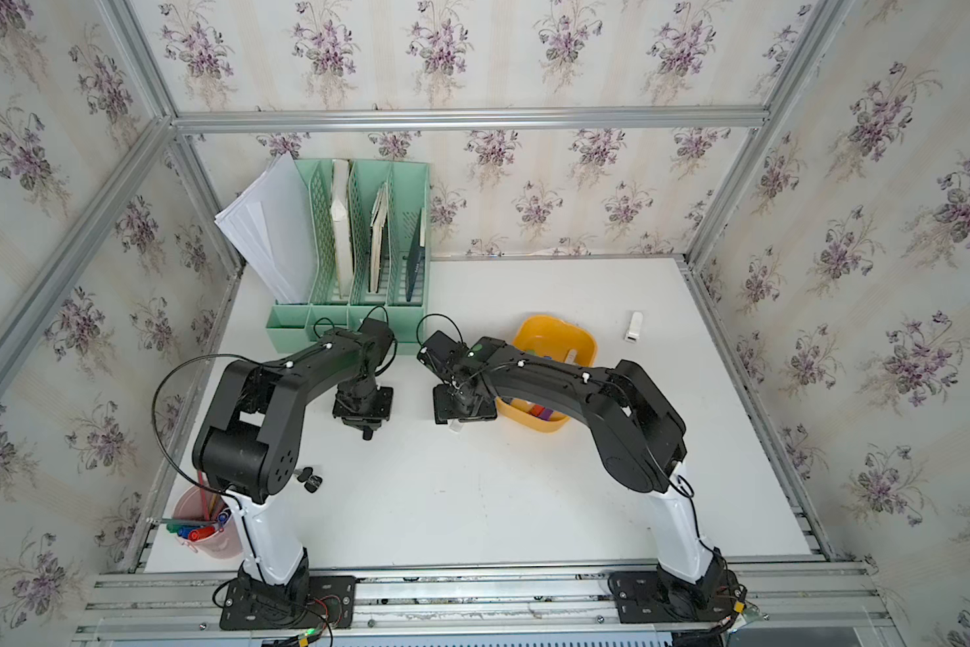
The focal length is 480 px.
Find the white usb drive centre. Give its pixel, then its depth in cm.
(442, 438), 92.4 cm
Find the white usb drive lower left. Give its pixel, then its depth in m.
(360, 483), 0.871 m
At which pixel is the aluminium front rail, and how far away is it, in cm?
(426, 606), 75.3 cm
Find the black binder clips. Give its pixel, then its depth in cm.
(313, 484), 85.8 cm
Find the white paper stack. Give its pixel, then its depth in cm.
(273, 224), 96.5 cm
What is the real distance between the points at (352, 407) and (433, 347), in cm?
18.2
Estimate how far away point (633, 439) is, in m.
0.528
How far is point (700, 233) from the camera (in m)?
1.216
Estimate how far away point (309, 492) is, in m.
0.860
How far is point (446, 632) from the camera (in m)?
0.740
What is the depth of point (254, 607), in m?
0.738
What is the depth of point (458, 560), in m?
0.786
